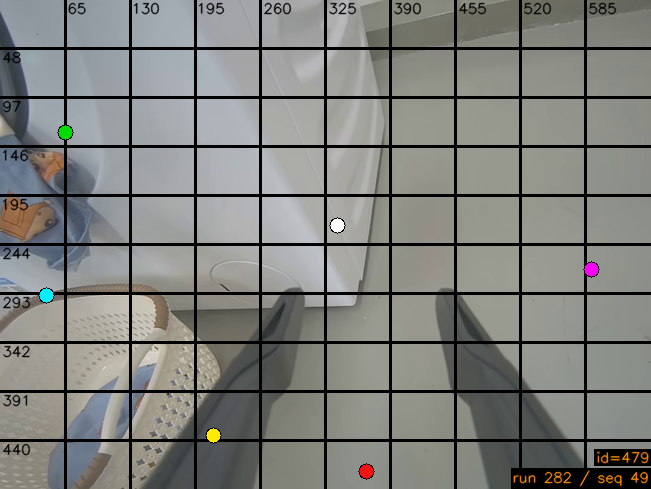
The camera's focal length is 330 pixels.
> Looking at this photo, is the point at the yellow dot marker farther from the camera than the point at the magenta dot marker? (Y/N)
N
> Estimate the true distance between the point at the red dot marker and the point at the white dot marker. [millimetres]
Just about 240mm.
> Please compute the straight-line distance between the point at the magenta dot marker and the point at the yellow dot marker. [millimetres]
They're about 431mm apart.
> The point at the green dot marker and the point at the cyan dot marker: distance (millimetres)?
It's about 260mm.
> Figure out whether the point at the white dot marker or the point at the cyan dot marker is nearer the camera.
The point at the white dot marker.
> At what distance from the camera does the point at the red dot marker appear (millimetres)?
312mm from the camera.
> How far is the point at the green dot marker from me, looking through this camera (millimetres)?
It's about 276mm away.
